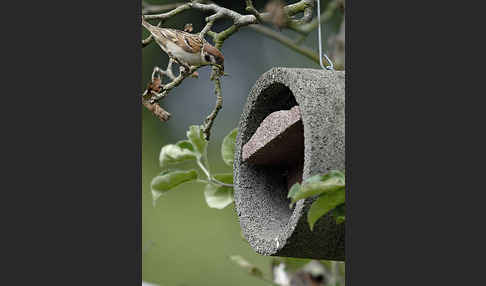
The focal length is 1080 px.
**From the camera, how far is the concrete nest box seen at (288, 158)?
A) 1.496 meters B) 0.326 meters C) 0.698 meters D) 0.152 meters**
A)

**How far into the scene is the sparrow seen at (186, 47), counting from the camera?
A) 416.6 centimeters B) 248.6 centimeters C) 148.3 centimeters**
C)

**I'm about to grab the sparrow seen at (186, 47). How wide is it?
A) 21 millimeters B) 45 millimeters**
B)

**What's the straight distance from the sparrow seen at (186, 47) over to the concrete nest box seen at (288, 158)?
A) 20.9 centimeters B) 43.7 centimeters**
A)

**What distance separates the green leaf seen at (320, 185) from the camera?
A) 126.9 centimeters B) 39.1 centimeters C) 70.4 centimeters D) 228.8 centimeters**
A)

